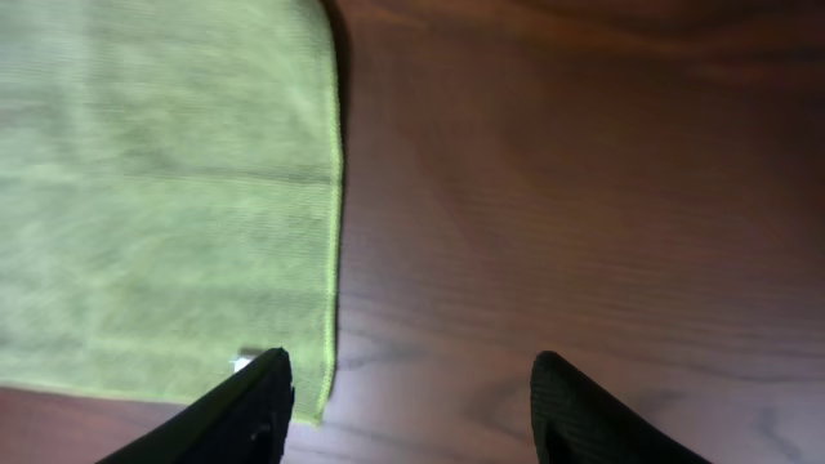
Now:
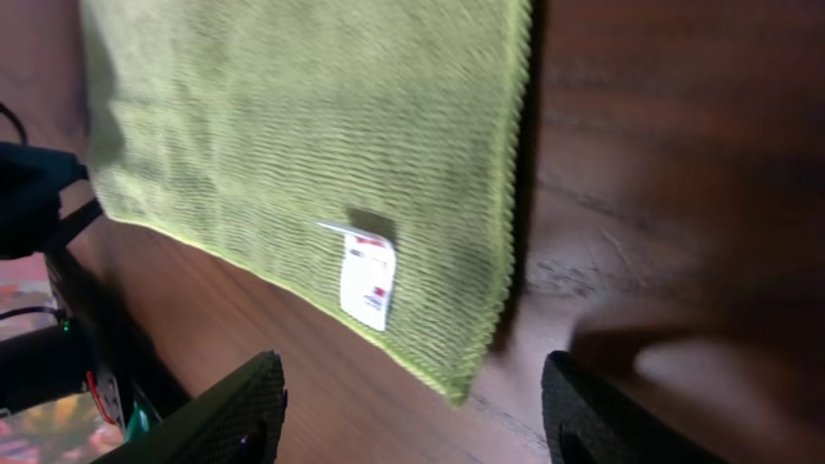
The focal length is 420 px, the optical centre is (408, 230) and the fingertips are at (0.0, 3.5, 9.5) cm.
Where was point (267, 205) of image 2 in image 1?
[160, 353]
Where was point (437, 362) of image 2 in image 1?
[303, 406]
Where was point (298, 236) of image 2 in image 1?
[193, 369]
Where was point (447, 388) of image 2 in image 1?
[310, 419]
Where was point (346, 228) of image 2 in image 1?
[237, 360]
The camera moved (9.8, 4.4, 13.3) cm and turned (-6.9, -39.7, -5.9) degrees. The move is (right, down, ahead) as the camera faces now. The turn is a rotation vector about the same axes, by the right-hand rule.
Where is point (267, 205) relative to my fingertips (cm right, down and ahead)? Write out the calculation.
In image 1: (160, 353)
Lens distortion: small
Without the rotation = (160, 353) rotated by (6.9, 39.7, 5.9) degrees = (470, 278)
Disparity in x = 470 - 267 = 203 px
Pixels from centre = 470 - 408 = 62 px
Depth = (focal length * move right - pixels from centre * move ahead) / disparity = (420 * 9.8 - 62 * 13.3) / 203 = (4116 - 824.6) / 203 = 3291.4 / 203 = 16.2 cm
Right of the camera = (x - centre x) * depth / focal length = (267 - 408) * 16.2 / 420 = -5.4 cm
Down from the camera = (y - centre y) * depth / focal length = (205 - 230) * 16.2 / 420 = -1.0 cm
Offset = (right, down, depth) - fingertips = (-5.4, -1.0, 16.2) - (0.0, 3.5, 9.5) = (-5.4, -4.5, 6.7) cm
Between the fingers? no
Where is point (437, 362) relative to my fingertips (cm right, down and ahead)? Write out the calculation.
In image 1: (303, 406)
Lens distortion: small
Without the rotation = (303, 406) rotated by (6.9, 39.7, 5.9) degrees = (591, 360)
Disparity in x = 591 - 437 = 154 px
Pixels from centre = 591 - 408 = 183 px
Depth = (focal length * move right - pixels from centre * move ahead) / disparity = (420 * 9.8 - 183 * 13.3) / 154 = (4116 - 2433.9) / 154 = 1682.1 / 154 = 10.9 cm
Right of the camera = (x - centre x) * depth / focal length = (437 - 408) * 10.9 / 420 = 0.8 cm
Down from the camera = (y - centre y) * depth / focal length = (362 - 230) * 10.9 / 420 = 3.4 cm
Offset = (right, down, depth) - fingertips = (0.8, 3.4, 10.9) - (0.0, 3.5, 9.5) = (0.8, -0.1, 1.4) cm
Between the fingers? maybe
